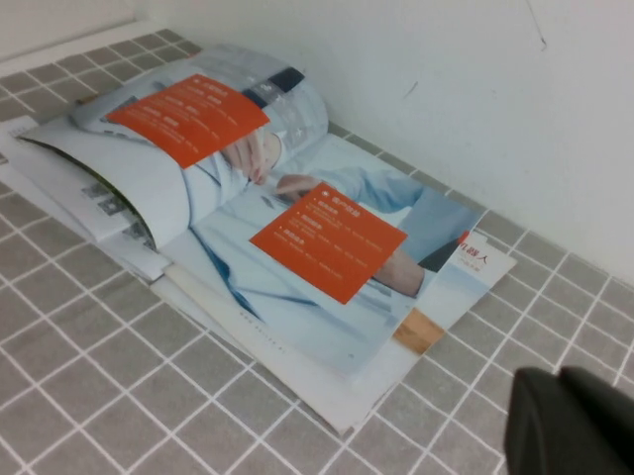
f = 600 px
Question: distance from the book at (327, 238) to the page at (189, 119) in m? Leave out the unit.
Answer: 0.180

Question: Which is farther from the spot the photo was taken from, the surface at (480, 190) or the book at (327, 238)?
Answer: surface at (480, 190)

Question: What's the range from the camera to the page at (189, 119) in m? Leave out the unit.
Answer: 0.590

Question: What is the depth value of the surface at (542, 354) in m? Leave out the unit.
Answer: 0.528

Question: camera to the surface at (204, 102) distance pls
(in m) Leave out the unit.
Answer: 0.612

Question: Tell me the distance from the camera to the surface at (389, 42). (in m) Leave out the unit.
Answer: 0.654

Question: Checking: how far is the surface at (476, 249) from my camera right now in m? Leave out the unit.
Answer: 0.610

